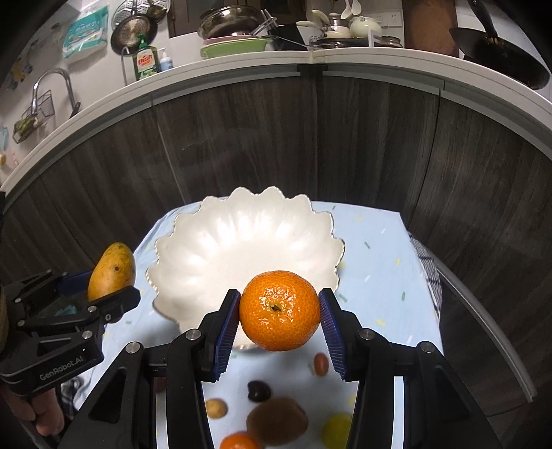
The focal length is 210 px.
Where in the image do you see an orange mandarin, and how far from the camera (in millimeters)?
(278,309), 96 millimeters

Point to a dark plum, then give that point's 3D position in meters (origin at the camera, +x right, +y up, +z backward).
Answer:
[258, 390], at (-0.023, -0.167, -0.188)

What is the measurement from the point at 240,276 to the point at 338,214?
0.230 m

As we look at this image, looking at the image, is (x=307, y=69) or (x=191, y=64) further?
(x=307, y=69)

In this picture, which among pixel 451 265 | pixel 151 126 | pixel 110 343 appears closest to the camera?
pixel 110 343

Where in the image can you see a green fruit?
(336, 429)

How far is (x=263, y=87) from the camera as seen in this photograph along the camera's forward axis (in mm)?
453

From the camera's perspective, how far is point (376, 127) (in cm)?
38.9

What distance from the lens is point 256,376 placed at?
217 millimetres

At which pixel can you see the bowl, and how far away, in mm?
[214, 255], 359 mm

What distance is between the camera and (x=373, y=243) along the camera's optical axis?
1.143 feet

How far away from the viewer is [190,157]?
1.613 feet

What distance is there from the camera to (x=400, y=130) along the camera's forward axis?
0.334 m

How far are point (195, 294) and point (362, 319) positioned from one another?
0.797 feet

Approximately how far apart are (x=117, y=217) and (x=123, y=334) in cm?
37.8

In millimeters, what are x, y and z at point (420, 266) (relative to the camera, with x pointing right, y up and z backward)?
(231, -48, -290)

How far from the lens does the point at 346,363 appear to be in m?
0.062

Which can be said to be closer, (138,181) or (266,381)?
(266,381)

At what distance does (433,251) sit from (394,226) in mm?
118

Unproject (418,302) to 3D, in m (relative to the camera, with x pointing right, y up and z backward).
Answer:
(0.205, -0.096, -0.252)

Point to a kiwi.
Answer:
(276, 424)

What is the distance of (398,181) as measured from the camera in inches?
15.65

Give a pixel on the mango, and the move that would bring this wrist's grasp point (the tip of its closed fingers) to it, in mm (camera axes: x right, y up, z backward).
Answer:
(111,271), offset (-130, 10, 4)
